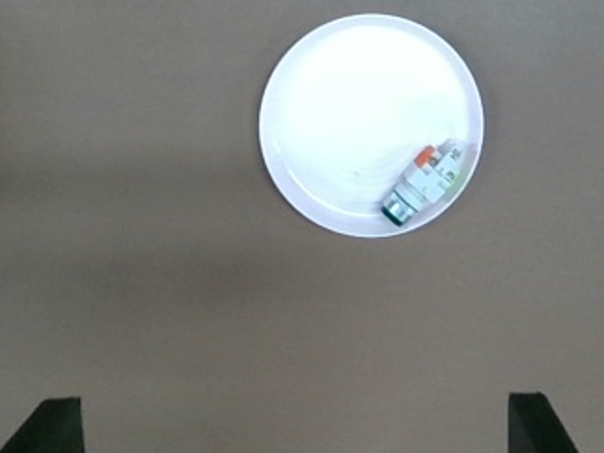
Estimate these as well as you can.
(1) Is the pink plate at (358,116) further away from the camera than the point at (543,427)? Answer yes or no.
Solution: yes
